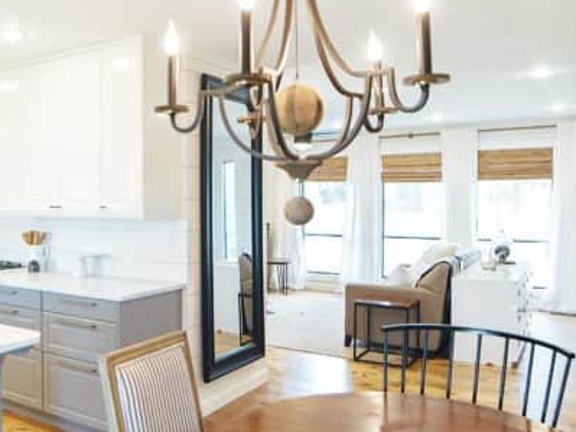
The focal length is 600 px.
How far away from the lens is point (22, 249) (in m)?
4.52

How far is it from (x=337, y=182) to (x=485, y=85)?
12.1 ft

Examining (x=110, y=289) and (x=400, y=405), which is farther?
(x=110, y=289)

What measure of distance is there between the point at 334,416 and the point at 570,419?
3.10 meters

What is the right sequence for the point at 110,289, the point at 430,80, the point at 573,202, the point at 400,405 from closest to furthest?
the point at 430,80, the point at 400,405, the point at 110,289, the point at 573,202

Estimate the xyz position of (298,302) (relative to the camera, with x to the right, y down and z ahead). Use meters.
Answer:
(0.03, 1.17, 8.45)

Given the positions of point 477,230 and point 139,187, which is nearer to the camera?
point 139,187

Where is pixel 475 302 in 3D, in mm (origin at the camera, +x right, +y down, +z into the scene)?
(1462, 721, 5632)

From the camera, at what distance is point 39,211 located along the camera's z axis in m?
3.87

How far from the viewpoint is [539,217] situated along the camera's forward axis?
864cm

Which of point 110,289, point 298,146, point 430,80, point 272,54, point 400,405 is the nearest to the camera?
point 430,80

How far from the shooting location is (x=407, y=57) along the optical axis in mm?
4618

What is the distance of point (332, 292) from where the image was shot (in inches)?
369

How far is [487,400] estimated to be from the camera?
4774mm

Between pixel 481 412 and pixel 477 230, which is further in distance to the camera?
pixel 477 230

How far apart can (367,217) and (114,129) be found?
19.4 feet

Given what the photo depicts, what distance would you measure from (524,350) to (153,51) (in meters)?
4.14

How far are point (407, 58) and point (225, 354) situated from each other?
2.49 meters

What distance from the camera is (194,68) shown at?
3950mm

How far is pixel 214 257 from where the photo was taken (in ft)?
13.4

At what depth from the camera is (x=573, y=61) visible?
5017 mm

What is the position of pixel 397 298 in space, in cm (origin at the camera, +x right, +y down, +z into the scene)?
(86, 71, 564)

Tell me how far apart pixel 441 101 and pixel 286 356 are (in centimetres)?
310
